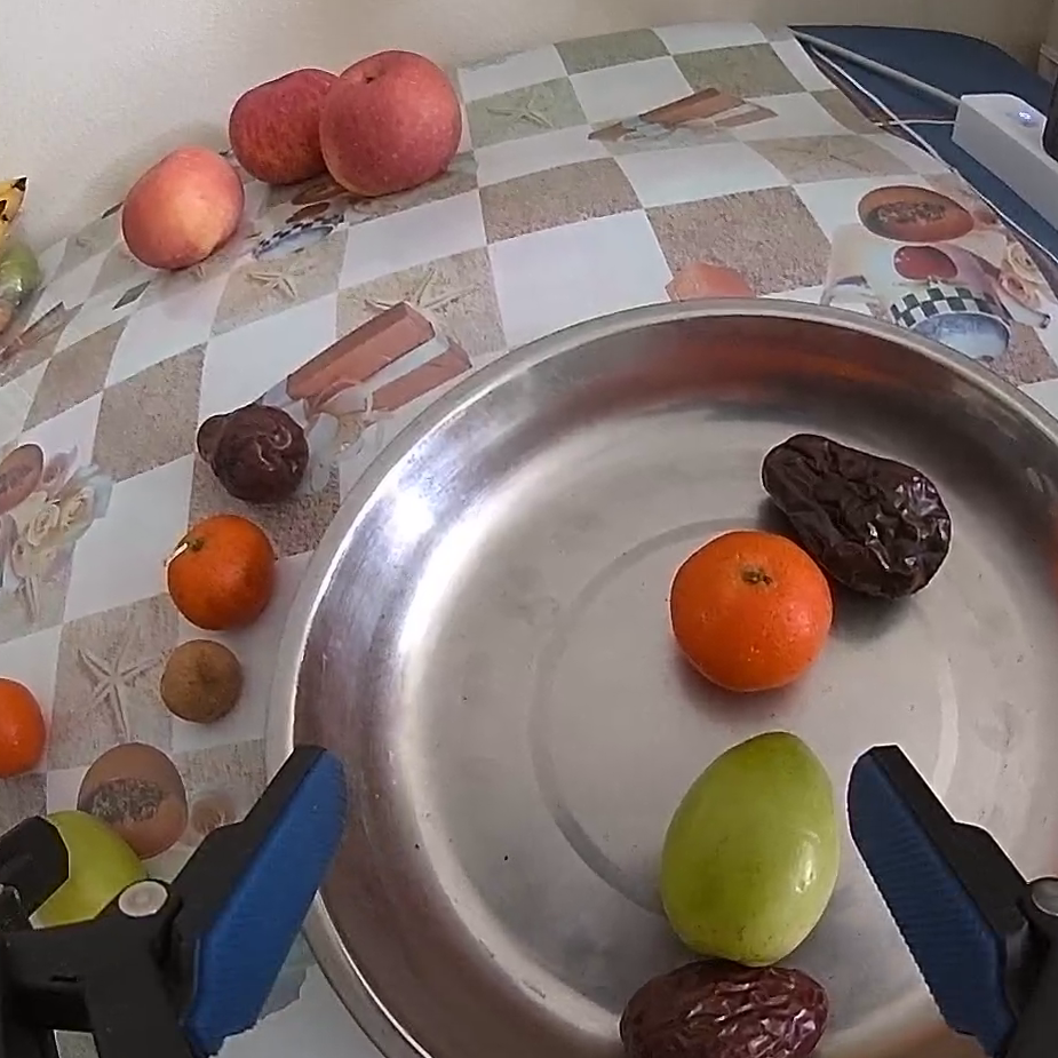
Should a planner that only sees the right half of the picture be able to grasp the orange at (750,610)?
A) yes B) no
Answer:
A
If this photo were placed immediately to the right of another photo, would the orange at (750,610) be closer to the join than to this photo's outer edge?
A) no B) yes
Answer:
A
